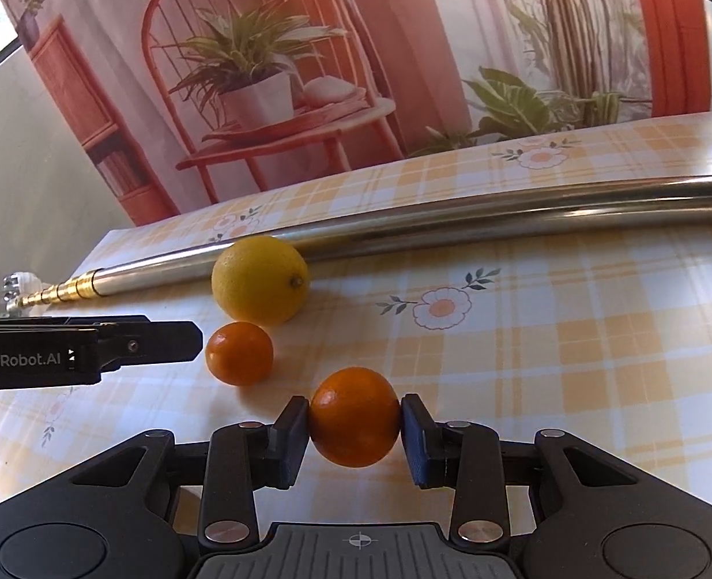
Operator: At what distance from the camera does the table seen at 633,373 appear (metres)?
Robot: The camera is 0.154m from the table seen at 633,373.
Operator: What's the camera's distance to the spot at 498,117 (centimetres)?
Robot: Looks like 58.4cm.
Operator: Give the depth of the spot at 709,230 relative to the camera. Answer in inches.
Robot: It's 7.2in away.
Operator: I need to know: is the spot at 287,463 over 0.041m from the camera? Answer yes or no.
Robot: Yes.
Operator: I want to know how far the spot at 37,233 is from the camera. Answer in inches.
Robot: Around 42.2in.
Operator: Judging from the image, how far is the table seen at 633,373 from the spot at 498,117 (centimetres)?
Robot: 52.7cm or so.
